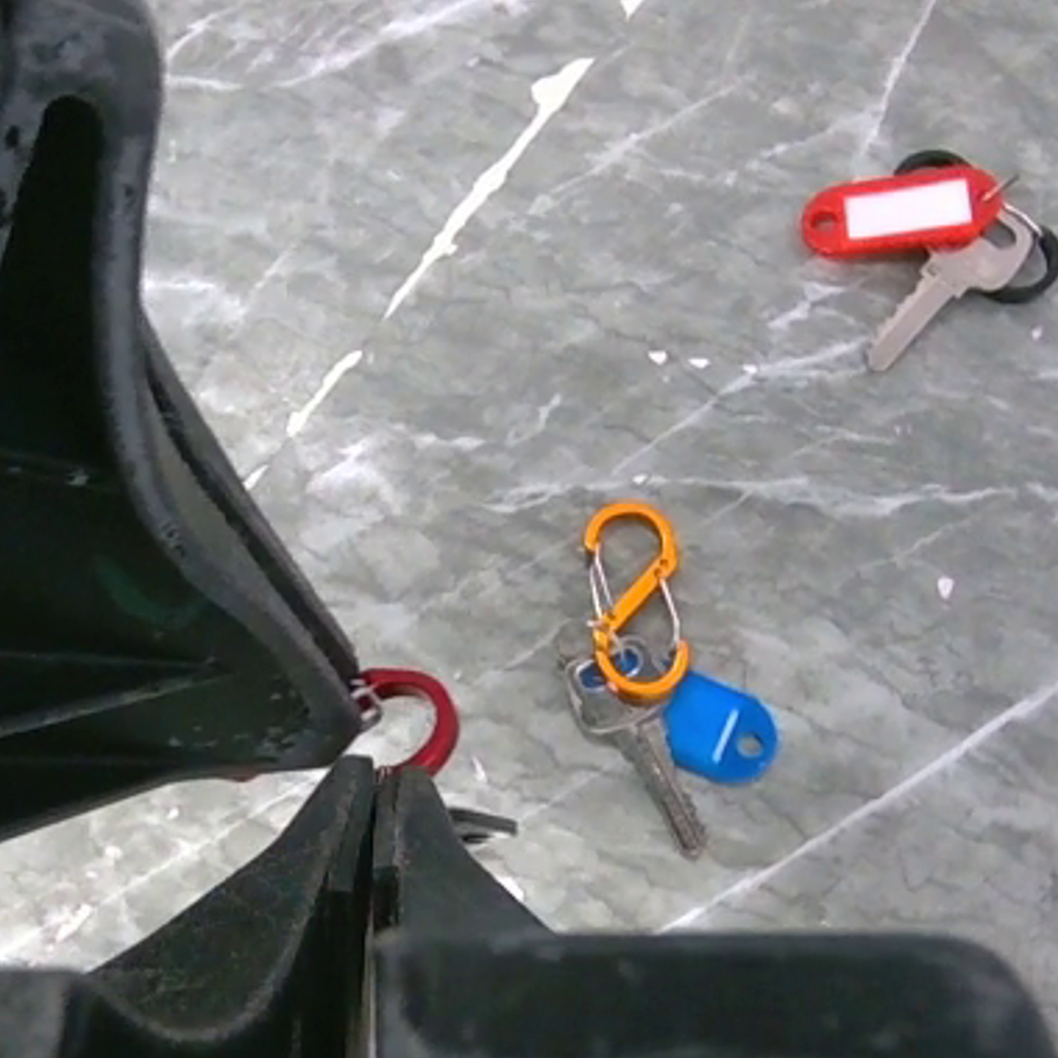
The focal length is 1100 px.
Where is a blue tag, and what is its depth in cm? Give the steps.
Position in the image: (722, 730)
Edge pixels: (667, 710), (772, 756)
Span in the image = sqrt((772 - 667)^2 + (756 - 710)^2) = 115 px
Physical span ≈ 2.7 cm
Depth = focal length * physical span / span in the image = 1100 * 2.7 / 115 = 25.8 cm
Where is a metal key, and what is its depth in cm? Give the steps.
Position in the image: (981, 263)
Edge pixels: (880, 332), (1028, 228)
Span in the image = sqrt((1028 - 880)^2 + (332 - 228)^2) = 181 px
Physical span ≈ 4.7 cm
Depth = focal length * physical span / span in the image = 1100 * 4.7 / 181 = 28.6 cm
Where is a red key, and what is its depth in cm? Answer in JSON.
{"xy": [934, 207], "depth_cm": 28.2}
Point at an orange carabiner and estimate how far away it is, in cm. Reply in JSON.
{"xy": [655, 583], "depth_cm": 27.0}
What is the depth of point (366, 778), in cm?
14.0
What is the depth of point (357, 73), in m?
0.323
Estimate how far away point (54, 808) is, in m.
0.141
